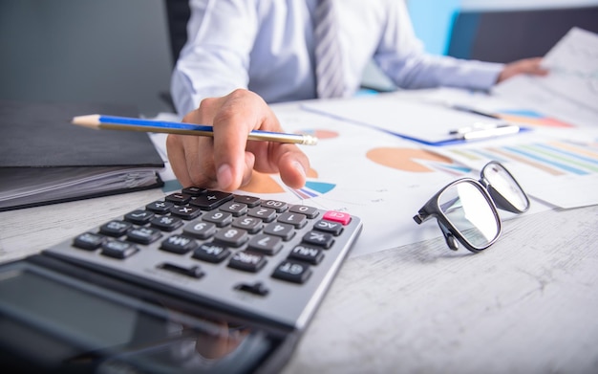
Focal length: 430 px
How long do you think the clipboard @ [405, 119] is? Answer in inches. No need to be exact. 13 in.
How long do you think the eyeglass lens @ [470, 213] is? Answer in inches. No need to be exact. 2 in.
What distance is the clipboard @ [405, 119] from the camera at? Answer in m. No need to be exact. 0.61 m.
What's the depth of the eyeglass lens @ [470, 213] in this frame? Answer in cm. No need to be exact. 31 cm.
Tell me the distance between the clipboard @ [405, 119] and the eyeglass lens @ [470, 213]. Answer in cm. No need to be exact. 33 cm.
